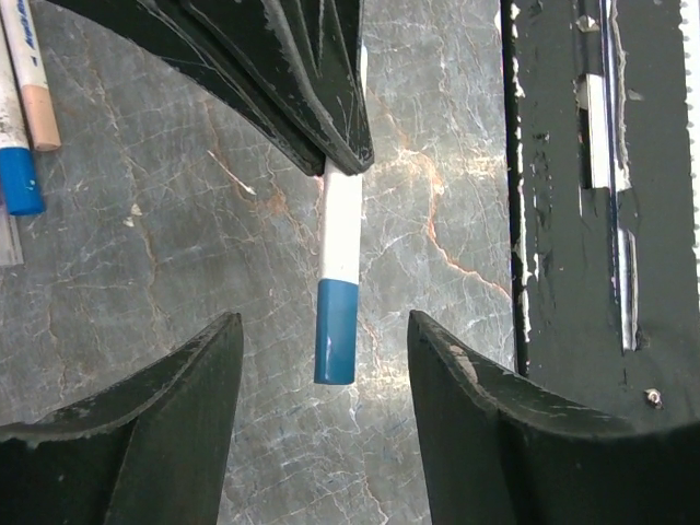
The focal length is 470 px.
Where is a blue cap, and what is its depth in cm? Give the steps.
Pixel: (14, 158)
Endpoints: (10, 148), (28, 215)
Size in pixels = √((28 − 10)² + (215 − 148)²) = 69 px
Actual size ≈ 3.2 cm
Depth = focal length × actual size / size in pixels = 470 × 3.2 / 69 = 21.8 cm
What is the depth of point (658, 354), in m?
0.282
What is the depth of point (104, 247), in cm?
24.4
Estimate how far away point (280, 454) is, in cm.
25.2
